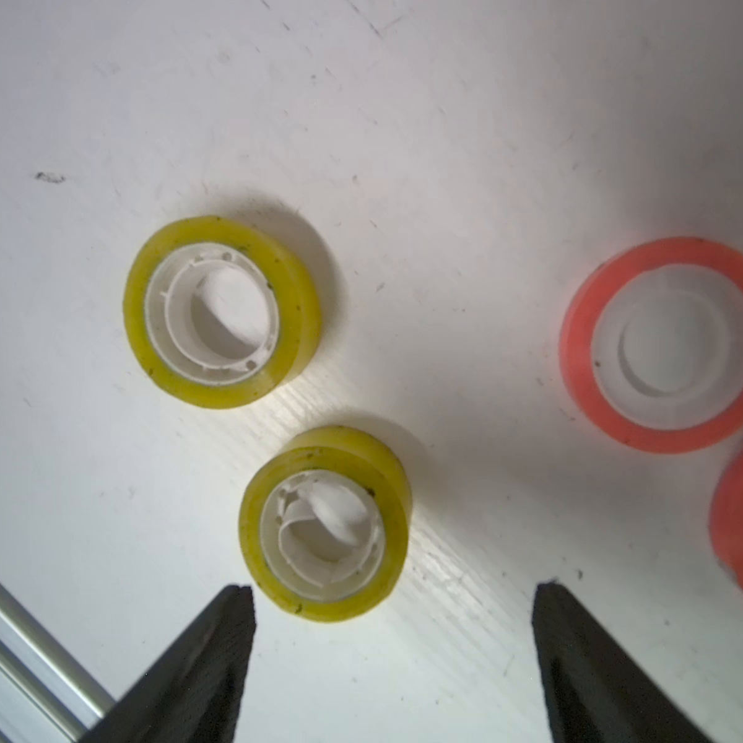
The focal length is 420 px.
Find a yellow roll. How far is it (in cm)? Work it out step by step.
Pixel: (332, 460)
Edges: (239, 514), (407, 531)
Span in the image = sqrt((407 - 239)^2 + (531 - 514)^2) = 169 px
Physical span ≈ 4.6 cm
Distance = focal length * physical span / span in the image = 420 * 4.6 / 169 = 11.4 cm
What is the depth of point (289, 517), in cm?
11.8
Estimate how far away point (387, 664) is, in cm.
13.4
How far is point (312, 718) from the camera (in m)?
0.141
